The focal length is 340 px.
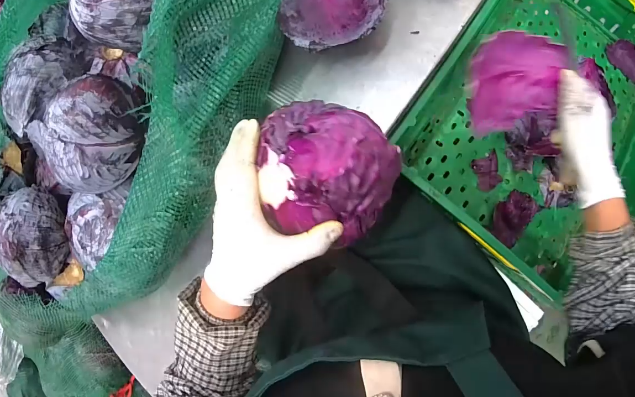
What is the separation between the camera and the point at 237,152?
0.948 ft

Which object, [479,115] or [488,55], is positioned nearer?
[488,55]

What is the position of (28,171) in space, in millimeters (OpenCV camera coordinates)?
(-422, -28, 360)

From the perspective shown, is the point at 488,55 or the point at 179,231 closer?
the point at 488,55

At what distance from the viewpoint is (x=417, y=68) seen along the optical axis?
381mm

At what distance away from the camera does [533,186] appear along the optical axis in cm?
54.5

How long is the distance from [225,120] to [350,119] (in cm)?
13.8

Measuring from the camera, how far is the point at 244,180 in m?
0.282

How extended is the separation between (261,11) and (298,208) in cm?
19.2

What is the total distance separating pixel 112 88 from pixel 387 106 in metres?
0.310

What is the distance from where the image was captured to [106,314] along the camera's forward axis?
487mm

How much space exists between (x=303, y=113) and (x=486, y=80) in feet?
0.671

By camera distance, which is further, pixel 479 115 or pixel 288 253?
pixel 479 115

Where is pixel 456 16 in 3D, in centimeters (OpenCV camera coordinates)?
(18.4, -23.0, 36.6)

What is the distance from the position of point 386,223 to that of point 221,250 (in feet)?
0.768

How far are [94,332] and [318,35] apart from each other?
704 millimetres

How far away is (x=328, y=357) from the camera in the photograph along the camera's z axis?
220mm

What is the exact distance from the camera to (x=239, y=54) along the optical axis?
29.8cm

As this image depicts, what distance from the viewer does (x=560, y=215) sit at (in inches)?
21.03

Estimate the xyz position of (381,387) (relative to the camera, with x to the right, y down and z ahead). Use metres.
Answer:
(0.043, 0.128, 0.200)

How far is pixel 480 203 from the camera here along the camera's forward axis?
1.884 ft
